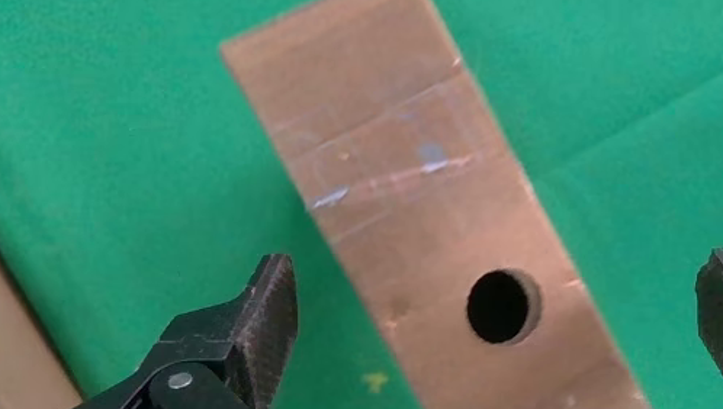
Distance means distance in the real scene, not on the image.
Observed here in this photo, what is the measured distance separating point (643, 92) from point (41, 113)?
0.371 m

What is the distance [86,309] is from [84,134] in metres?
0.104

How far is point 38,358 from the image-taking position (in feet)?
1.281

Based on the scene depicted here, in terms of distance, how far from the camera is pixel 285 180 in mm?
400

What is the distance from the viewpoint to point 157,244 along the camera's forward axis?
15.66 inches

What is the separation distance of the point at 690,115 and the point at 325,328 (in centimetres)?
28.1

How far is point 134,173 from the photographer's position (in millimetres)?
398

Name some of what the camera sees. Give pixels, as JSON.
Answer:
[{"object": "cardboard box", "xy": [418, 174]}]

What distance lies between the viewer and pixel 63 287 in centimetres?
40.0

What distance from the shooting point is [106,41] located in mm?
396

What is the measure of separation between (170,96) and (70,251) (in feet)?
0.358

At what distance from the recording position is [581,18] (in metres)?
0.404

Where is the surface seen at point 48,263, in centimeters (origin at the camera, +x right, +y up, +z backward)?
(-18.2, -3.5, -40.0)

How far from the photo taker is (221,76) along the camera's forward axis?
1.305 ft

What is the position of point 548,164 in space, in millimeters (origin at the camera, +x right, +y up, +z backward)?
(122, 26, -403)
